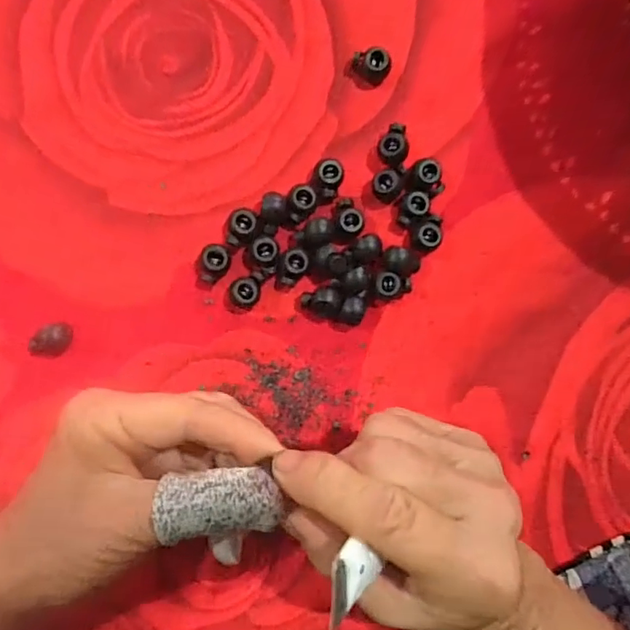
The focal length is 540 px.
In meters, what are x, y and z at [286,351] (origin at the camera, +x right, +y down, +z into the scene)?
(-0.015, 0.019, 0.278)

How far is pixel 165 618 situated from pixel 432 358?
186mm

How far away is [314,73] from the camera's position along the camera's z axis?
28.1 centimetres

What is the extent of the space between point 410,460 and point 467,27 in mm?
228

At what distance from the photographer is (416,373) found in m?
0.28

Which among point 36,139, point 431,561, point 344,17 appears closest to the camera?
point 431,561

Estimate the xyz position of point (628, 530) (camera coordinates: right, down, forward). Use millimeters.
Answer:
(169, 117, 292)

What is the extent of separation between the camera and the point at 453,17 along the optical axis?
0.948ft

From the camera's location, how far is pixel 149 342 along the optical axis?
0.27m

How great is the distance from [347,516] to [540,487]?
0.17 meters

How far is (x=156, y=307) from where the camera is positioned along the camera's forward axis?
0.875 feet

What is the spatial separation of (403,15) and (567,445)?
23.9 centimetres

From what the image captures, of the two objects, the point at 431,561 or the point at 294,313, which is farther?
the point at 294,313

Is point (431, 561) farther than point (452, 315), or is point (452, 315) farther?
point (452, 315)

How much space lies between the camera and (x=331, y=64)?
0.28m

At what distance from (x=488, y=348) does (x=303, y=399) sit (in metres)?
0.10

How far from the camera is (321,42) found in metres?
0.28

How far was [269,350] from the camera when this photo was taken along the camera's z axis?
0.28 meters

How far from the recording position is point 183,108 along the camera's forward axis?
0.883 ft

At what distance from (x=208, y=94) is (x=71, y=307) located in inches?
4.86

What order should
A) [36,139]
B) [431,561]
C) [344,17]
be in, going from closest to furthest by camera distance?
[431,561], [36,139], [344,17]

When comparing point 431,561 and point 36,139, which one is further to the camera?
point 36,139

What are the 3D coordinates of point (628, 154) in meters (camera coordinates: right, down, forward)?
(0.171, -0.087, 0.307)
